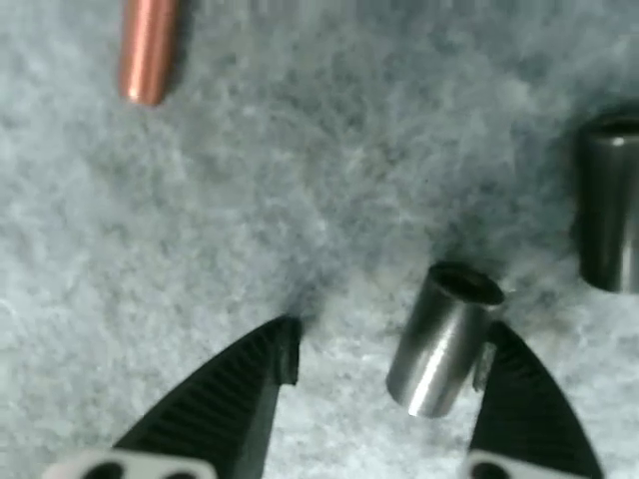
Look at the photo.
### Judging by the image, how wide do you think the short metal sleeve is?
1.8 cm

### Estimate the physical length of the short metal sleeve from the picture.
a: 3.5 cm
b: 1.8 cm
a

